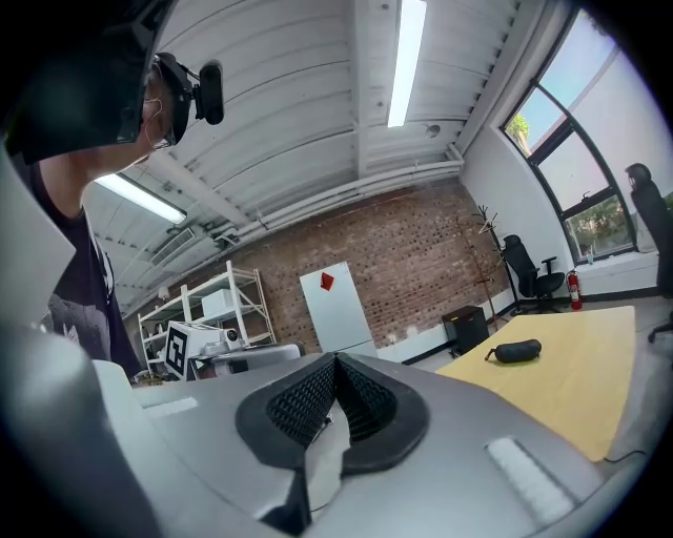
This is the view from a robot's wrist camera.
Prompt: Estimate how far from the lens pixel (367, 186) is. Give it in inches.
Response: Roughly 82.3in

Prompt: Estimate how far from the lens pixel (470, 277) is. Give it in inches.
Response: Roughly 79.3in

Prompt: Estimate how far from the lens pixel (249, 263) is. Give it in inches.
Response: Roughly 93.9in

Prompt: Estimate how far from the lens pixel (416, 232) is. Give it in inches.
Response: Roughly 87.4in

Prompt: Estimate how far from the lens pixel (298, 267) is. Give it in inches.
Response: Roughly 90.8in

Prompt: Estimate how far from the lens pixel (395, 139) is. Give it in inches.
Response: Roughly 67.9in

